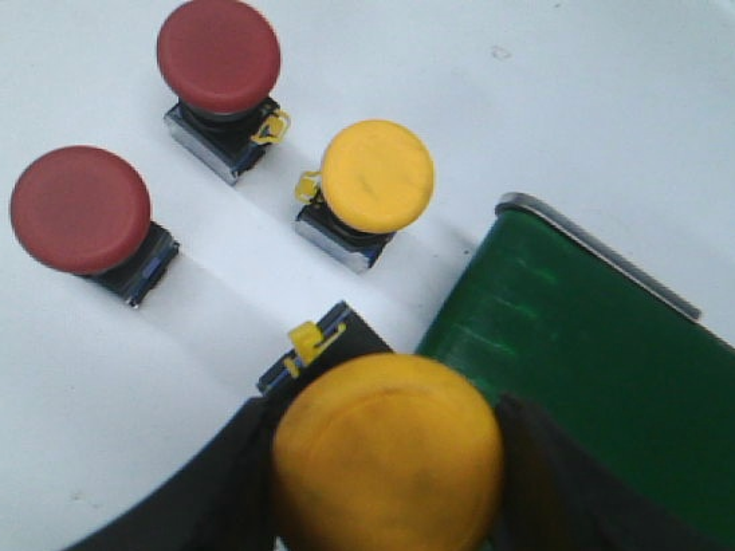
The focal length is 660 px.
(1) Would the yellow-capped button at pixel (378, 166) be too wide for fingers opened to 0.058 m? Write 1 for yes and 0 for no.
Solution: 0
(2) relative to the round red mushroom-capped button at pixel (81, 201), is the yellow-capped button at pixel (378, 166) left or right in the picture?
Solution: Right.
